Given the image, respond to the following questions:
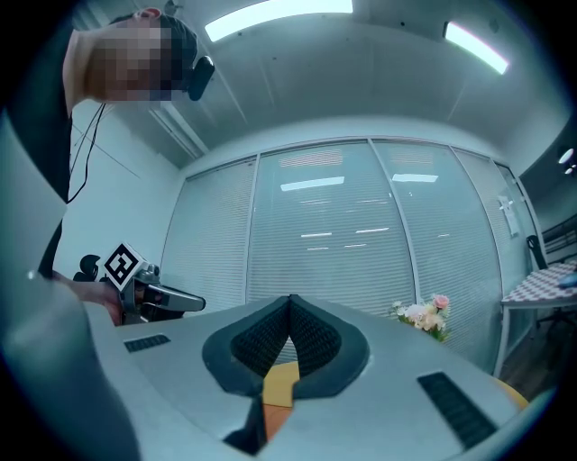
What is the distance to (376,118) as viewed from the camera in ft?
3.844

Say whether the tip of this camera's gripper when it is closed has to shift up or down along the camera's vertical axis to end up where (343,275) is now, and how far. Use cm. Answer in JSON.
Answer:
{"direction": "down", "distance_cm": 22.5}

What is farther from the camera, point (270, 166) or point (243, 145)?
point (243, 145)

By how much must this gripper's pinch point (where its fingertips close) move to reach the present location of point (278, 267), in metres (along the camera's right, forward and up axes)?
(-0.062, 0.768, -0.199)

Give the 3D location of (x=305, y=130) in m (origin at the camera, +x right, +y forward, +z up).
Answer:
(0.180, 1.283, 1.082)

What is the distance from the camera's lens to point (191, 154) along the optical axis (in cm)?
149.5

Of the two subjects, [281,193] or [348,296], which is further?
[281,193]

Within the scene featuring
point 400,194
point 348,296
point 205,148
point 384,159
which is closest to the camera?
point 348,296

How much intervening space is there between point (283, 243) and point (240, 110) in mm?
1702

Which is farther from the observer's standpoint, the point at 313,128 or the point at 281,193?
the point at 313,128

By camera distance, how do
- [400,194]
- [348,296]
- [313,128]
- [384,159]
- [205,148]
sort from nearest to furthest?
1. [348,296]
2. [400,194]
3. [384,159]
4. [313,128]
5. [205,148]

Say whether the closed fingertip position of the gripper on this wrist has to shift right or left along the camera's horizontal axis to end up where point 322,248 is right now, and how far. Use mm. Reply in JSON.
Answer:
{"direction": "right", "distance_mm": 221}

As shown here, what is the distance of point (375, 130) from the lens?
1103mm

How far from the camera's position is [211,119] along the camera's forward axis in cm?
156.7

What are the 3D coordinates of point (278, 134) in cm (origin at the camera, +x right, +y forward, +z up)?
(-11.7, 134.2, 106.3)

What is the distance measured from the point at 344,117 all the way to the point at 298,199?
4.090 ft

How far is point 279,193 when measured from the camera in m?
1.069

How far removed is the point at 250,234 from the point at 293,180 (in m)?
0.555

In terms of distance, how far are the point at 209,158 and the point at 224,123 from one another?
77.7cm

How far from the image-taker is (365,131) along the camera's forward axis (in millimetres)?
1118

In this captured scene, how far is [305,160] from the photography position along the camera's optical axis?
1133mm

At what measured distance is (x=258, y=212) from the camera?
1049 millimetres

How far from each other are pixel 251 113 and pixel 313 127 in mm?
980

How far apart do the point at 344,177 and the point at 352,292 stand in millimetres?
819

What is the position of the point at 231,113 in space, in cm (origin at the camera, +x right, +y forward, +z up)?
(-86.9, 160.7, 175.7)

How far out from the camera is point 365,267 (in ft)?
2.432

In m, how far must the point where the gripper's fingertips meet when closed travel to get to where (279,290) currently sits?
0.791
